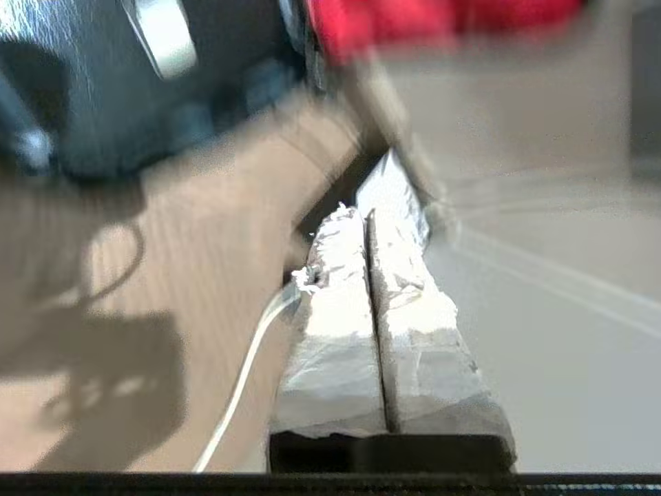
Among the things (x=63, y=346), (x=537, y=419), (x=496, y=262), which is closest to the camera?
(x=63, y=346)

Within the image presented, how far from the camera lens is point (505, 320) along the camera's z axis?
23.41 inches

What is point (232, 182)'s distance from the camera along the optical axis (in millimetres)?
486

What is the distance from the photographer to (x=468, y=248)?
26.86 inches

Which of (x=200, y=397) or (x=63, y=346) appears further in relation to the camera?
(x=200, y=397)

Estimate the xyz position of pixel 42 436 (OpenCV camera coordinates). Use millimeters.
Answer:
(-289, 189, 439)

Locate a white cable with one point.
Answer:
[238, 387]

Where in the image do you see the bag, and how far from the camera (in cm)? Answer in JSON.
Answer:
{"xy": [111, 83], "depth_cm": 22.3}

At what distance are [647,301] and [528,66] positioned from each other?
0.329 metres

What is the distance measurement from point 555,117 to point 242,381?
0.472m

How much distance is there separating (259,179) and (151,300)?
0.575 feet

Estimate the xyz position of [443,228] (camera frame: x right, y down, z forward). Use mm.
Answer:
(169, -29, 671)

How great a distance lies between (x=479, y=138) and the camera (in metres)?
0.438

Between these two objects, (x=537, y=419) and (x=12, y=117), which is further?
(x=537, y=419)

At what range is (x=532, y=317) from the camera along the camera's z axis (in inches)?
22.80

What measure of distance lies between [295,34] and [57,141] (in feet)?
0.487

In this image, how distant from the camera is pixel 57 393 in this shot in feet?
1.427

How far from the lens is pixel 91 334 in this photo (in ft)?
1.438

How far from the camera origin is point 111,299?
441mm
